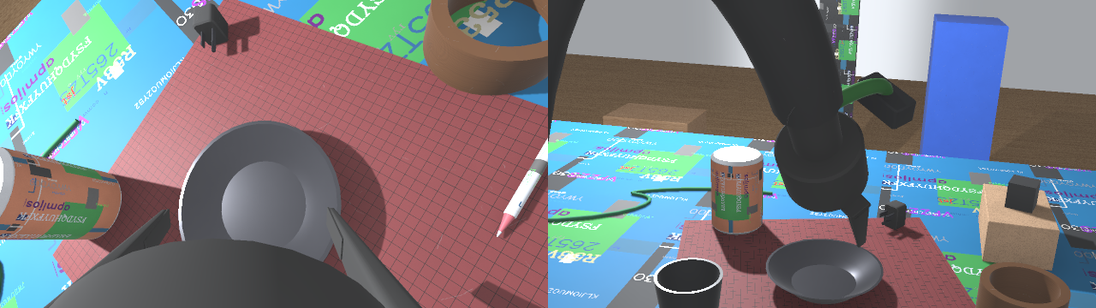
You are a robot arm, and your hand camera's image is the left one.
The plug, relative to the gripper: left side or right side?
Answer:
Left, as far as I can tell.
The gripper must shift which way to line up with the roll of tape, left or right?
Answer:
The roll of tape? right.
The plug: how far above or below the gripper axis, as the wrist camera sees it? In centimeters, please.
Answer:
Estimate: 11.9cm up.
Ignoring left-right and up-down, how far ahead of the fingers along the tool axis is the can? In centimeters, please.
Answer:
Something like 9.8cm.
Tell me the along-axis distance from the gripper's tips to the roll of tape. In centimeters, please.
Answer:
Around 5.9cm to go.
